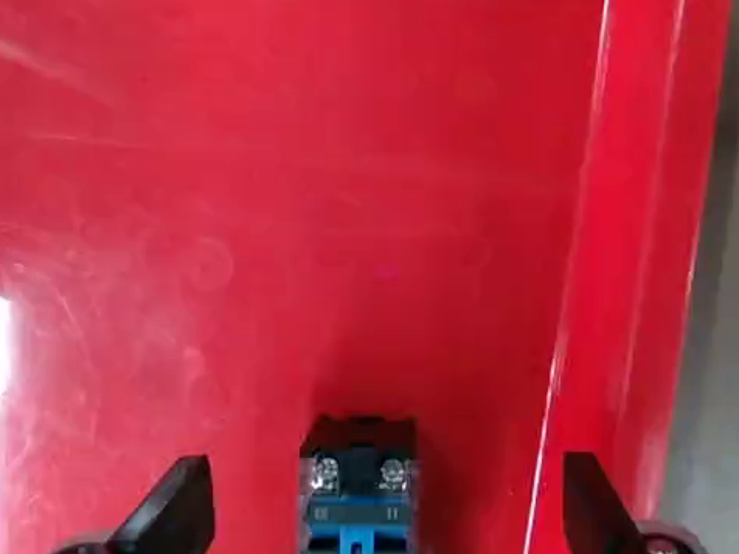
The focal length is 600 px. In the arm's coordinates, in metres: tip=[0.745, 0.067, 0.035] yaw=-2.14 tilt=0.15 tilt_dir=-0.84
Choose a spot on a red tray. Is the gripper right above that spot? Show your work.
Red tray: pixel (238, 106)
Spot straight below the gripper: (392, 459)
Error right in the picture ≈ -0.046 m
Error up in the picture ≈ 0.099 m
Picture right, in the arm's axes = (cos(yaw), sin(yaw)) = (cos(-2.14), sin(-2.14)) = (-0.539, -0.842)
Picture up, in the arm's axes = (-sin(yaw), cos(yaw)) = (0.842, -0.539)
Move = error right × picture right + error up × picture up = -0.046 × (-0.539, -0.842) + 0.099 × (0.842, -0.539) = (0.108, -0.015) m
Target = tip + move = (0.745, 0.067) + (0.108, -0.015) = (0.853, 0.052) m
Distance to move = √(0.108² + (-0.015)²) = 0.109 m
Lined up (within 0.02 m)? 0.109 ≥ 0.02, so no
